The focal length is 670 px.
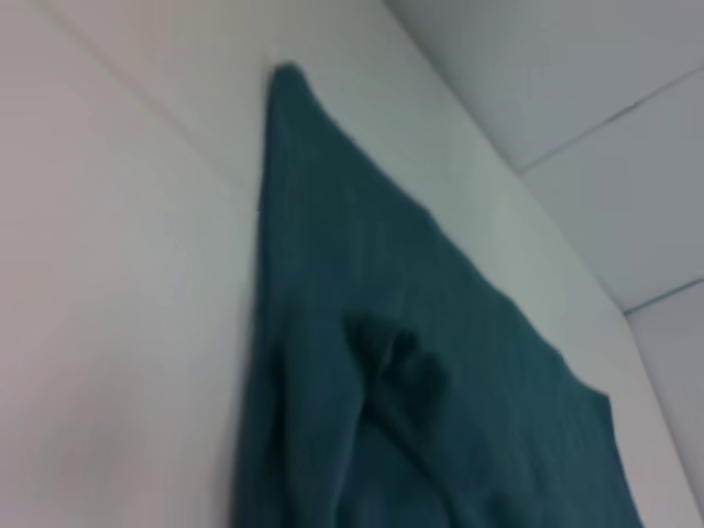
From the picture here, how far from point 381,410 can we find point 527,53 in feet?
2.28

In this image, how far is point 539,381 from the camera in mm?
596

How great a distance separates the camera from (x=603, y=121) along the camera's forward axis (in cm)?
93.0

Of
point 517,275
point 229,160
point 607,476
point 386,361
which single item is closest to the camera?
point 386,361

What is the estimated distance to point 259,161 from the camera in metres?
0.38

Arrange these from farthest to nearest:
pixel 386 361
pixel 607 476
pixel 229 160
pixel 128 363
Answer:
pixel 607 476
pixel 229 160
pixel 386 361
pixel 128 363

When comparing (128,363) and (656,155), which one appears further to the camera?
(656,155)

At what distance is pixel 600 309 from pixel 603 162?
0.22 m

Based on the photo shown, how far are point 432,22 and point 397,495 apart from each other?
2.266ft

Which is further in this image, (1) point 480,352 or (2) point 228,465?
(1) point 480,352

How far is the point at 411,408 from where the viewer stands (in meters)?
0.31

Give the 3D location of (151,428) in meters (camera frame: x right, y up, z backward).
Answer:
(-0.064, -0.053, -0.224)

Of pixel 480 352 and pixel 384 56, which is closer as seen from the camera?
pixel 480 352

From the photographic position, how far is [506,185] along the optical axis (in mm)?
907

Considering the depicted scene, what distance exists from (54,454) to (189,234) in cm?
12.2

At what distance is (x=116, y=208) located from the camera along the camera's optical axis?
0.26 meters

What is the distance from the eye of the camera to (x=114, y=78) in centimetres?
30.4

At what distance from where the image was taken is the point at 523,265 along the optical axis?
0.77m

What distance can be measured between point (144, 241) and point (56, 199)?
0.124ft

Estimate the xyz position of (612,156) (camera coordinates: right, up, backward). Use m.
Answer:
(0.382, 0.160, -0.967)

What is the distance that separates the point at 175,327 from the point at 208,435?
1.68 inches

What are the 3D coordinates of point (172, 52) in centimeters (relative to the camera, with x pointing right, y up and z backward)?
(-9.1, 11.5, -35.8)

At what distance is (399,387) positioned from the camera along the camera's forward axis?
1.017 feet
